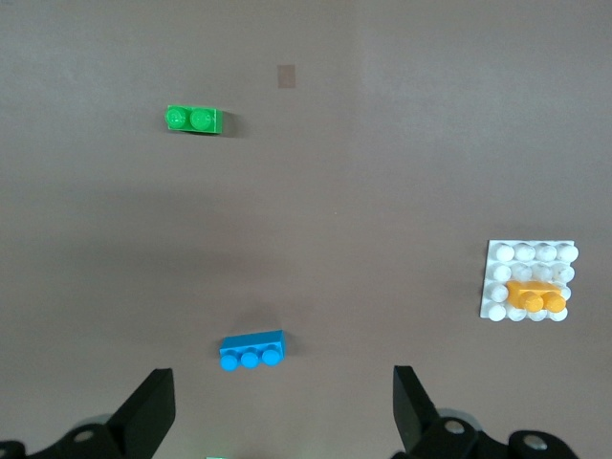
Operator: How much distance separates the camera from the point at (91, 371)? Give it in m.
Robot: Approx. 0.619 m.
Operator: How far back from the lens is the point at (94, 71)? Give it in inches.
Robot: Approx. 19.5 in.
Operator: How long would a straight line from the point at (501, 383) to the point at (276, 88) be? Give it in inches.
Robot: Approx. 23.4 in.
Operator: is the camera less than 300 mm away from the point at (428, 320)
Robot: Nope.
